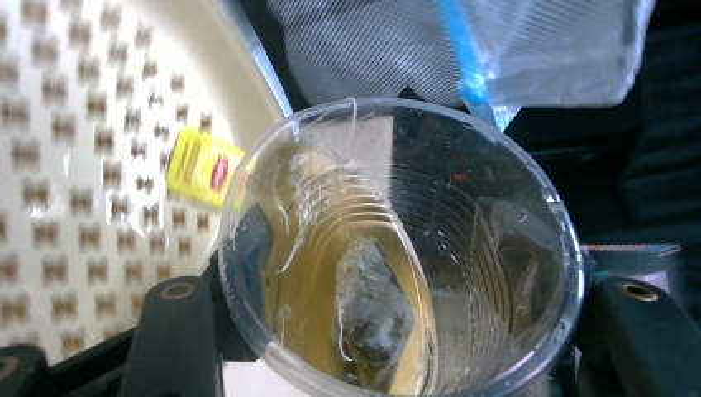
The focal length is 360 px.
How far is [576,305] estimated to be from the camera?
0.074 meters

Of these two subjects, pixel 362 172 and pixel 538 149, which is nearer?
pixel 362 172

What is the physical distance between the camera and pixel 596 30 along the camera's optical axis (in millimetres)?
190

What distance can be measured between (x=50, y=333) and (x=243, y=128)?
0.099 m

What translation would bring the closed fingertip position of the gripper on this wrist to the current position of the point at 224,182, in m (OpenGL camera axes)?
(-0.064, 0.013, -0.045)

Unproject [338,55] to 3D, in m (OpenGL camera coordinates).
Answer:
(-0.009, 0.111, -0.278)

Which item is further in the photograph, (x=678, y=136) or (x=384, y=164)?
(x=678, y=136)

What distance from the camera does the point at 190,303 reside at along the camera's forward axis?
6.5 centimetres

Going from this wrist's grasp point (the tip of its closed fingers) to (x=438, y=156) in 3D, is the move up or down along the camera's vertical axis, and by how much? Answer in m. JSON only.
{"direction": "up", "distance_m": 0.021}

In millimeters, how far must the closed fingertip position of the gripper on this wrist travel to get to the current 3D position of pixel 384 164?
28

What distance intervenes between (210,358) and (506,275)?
8.4 centimetres

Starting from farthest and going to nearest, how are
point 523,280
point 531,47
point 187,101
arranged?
point 531,47
point 187,101
point 523,280

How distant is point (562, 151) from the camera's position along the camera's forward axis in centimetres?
190.3

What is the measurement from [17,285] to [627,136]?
1.866m

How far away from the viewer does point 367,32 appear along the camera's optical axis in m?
0.252

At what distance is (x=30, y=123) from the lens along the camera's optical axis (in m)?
0.102

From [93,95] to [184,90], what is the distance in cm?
3.4

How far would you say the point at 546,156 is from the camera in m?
1.948

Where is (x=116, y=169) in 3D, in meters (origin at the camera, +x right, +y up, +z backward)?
(-0.079, 0.010, -0.121)

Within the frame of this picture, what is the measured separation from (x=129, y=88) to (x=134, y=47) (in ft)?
0.051

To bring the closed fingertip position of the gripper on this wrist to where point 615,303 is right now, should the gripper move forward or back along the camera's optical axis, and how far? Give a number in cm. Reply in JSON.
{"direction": "back", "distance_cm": 4.7}

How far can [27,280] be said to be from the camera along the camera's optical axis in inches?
3.90

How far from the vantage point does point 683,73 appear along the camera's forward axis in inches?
50.17

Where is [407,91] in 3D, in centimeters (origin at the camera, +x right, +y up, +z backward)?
(4.7, 8.6, -29.1)

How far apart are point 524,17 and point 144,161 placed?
0.201 m

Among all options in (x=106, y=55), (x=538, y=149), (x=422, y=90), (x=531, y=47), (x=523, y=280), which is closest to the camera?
(x=523, y=280)

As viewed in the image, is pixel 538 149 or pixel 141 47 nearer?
pixel 141 47
